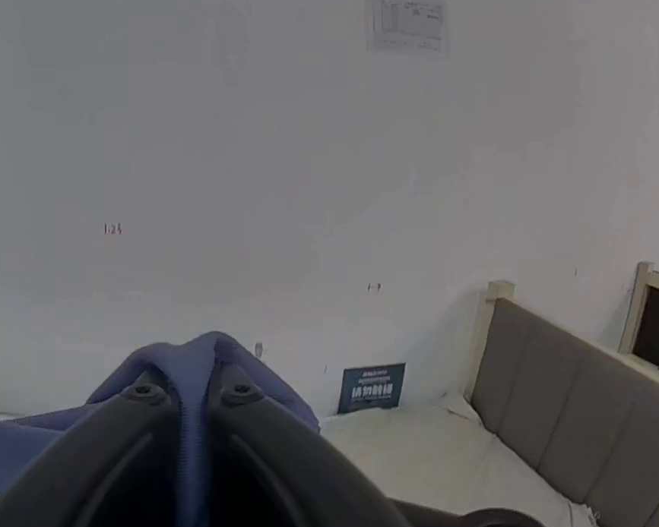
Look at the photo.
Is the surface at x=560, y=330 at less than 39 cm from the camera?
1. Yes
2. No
2
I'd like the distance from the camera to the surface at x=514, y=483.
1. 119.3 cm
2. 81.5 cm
2
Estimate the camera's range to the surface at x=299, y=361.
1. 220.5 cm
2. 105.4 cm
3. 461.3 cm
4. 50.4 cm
2
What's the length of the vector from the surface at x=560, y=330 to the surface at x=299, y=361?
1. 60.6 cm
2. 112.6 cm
1
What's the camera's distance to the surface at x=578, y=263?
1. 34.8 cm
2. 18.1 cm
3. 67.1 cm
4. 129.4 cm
4
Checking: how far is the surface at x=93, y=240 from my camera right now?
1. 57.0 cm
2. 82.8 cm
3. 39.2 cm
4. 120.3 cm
2
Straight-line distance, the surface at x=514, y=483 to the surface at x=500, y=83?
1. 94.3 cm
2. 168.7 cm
1
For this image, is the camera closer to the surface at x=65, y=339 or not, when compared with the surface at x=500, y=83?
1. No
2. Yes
2
